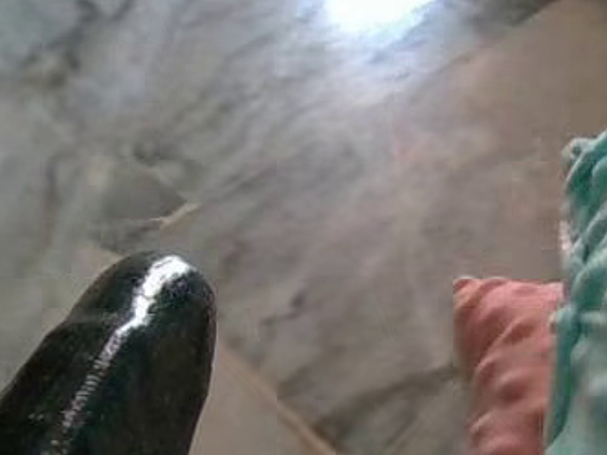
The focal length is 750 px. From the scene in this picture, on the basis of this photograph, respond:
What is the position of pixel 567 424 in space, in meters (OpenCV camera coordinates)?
(0.060, 0.045, 0.164)

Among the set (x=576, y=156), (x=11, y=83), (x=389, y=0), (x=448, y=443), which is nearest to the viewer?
(x=576, y=156)

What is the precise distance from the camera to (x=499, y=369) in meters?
0.27

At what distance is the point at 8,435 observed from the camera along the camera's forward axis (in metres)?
0.07

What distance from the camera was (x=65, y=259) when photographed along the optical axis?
75.9 centimetres

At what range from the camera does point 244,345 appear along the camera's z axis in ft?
2.31

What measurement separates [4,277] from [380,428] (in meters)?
0.38

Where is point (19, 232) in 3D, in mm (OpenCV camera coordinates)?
(-276, 6, 782)

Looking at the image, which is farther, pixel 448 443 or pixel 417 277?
pixel 417 277

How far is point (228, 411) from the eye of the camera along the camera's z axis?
2.145 feet

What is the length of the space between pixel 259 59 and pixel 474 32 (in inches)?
13.78

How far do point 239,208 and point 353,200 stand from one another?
127mm

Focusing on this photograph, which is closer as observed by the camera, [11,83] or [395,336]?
[395,336]

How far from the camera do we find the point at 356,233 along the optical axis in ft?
2.68

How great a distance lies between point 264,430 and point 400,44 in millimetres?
647

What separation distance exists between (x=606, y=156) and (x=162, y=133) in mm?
722

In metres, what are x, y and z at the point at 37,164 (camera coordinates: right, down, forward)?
(-0.280, -0.066, 0.850)

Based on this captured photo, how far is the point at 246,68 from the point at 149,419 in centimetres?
95.1

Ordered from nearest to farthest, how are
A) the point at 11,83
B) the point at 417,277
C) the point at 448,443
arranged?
the point at 448,443 → the point at 417,277 → the point at 11,83

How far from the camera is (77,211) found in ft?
2.65

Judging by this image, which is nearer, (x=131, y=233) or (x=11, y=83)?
(x=131, y=233)

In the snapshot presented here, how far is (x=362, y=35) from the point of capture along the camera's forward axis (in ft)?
3.58

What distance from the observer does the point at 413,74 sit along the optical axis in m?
1.04
